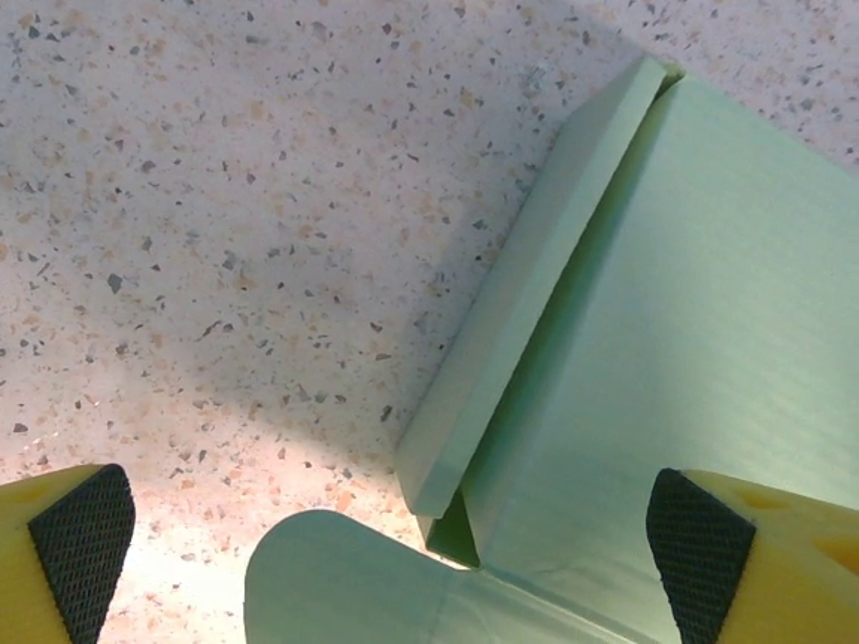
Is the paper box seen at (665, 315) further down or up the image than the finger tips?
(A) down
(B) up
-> (B) up
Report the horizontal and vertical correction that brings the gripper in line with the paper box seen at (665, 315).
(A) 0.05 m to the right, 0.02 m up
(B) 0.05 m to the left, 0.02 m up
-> (A) 0.05 m to the right, 0.02 m up
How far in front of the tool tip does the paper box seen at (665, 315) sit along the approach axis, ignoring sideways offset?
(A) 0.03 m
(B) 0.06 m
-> (A) 0.03 m
